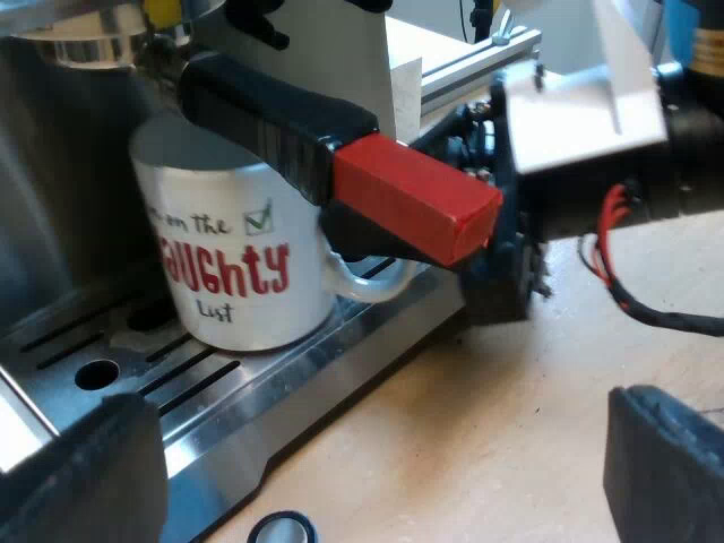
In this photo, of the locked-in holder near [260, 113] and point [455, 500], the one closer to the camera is the locked-in holder near [260, 113].
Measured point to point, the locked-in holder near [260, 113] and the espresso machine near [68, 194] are 16.2 centimeters apart.
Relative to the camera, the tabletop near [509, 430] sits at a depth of 36.2 centimeters.
